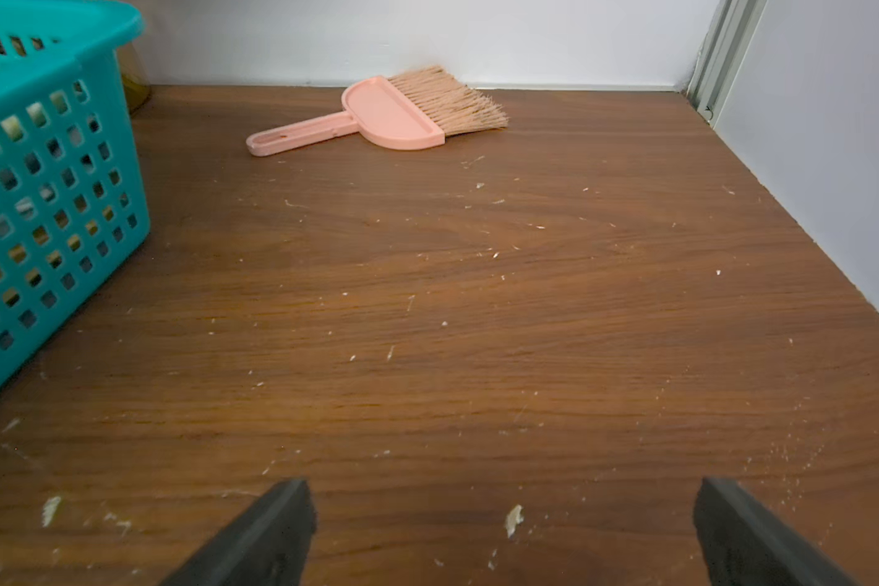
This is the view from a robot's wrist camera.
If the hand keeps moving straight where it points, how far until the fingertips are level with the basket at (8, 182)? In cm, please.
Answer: 9.7 cm
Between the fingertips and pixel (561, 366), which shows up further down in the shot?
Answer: The fingertips
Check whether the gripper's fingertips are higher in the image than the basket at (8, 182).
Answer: No
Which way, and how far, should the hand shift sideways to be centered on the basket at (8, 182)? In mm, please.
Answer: Left: 186 mm
